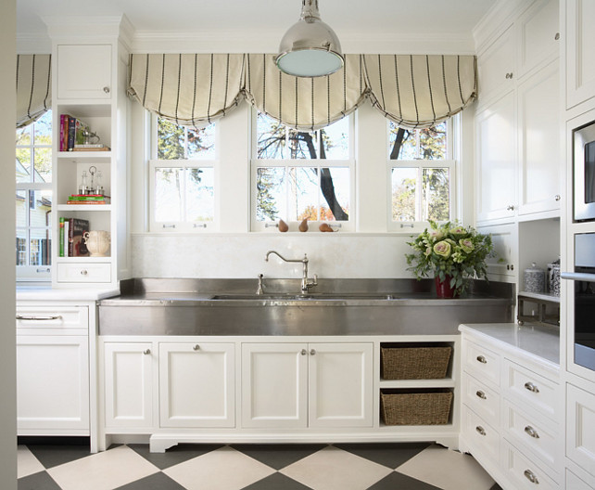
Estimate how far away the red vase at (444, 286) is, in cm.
274.0
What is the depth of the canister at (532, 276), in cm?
239.3
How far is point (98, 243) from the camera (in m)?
2.869
